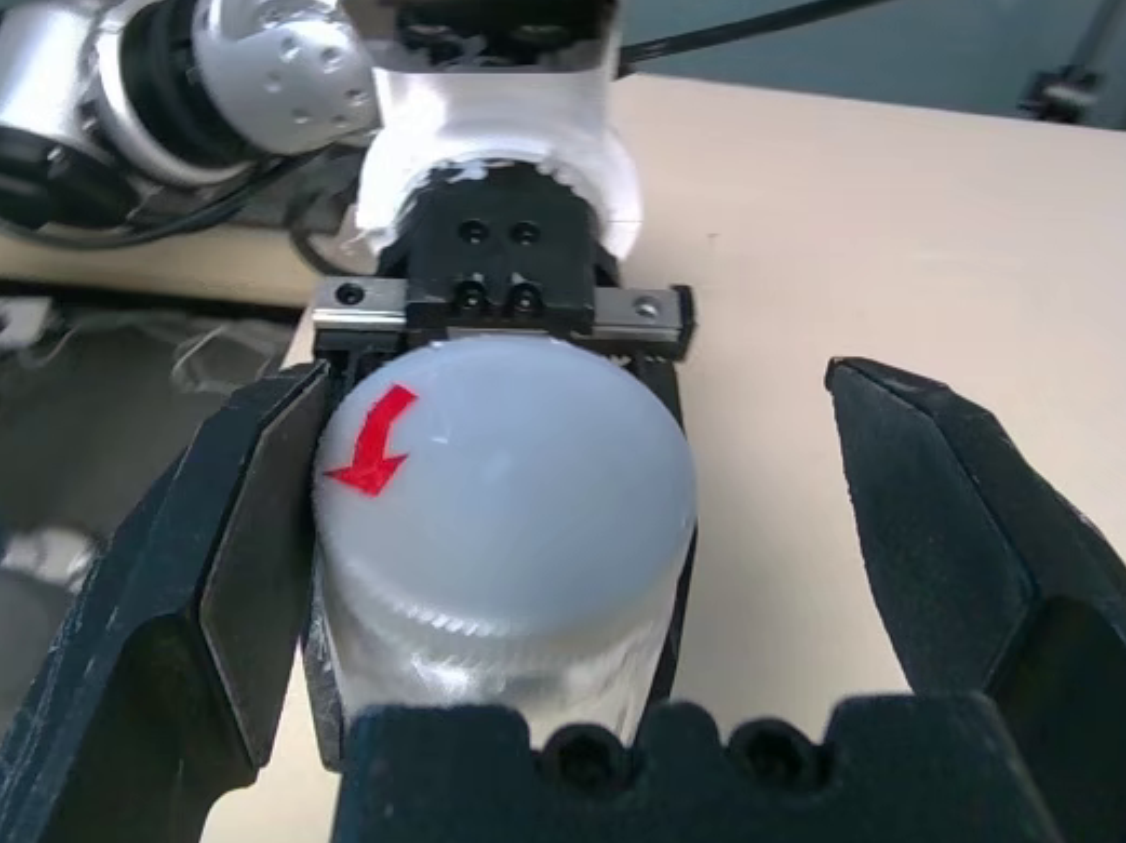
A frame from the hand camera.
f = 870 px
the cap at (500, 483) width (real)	5 cm
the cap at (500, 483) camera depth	11 cm
